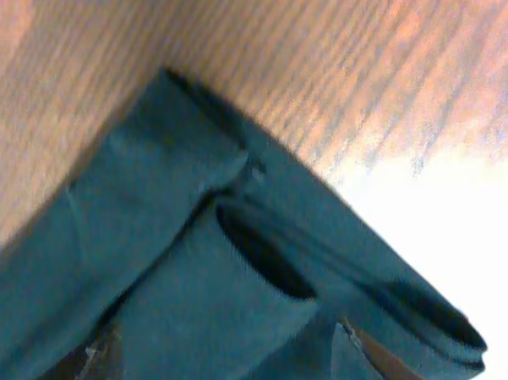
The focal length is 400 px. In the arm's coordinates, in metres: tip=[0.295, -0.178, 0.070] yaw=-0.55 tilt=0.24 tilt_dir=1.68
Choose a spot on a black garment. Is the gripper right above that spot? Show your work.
Black garment: pixel (198, 240)
Going straight down, the gripper lands at: (250, 251)
Offset right in the image ≈ -0.021 m
Offset up in the image ≈ 0.004 m
Image right, in the arm's axes = (cos(yaw), sin(yaw)) = (cos(-0.55), sin(-0.55)) = (0.853, -0.523)
Image up, in the arm's axes = (-sin(yaw), cos(yaw)) = (0.523, 0.853)
Move = offset right · image right + offset up · image up = -0.021 · (0.853, -0.523) + 0.004 · (0.523, 0.853) = (-0.016, 0.014) m
Goal = tip + move = (0.295, -0.178) + (-0.016, 0.014) = (0.279, -0.164) m
Length of the move = √((-0.016)² + 0.014²) = 0.021 m
Lined up (within 0.02 m)? 0.021 ≥ 0.02, so no
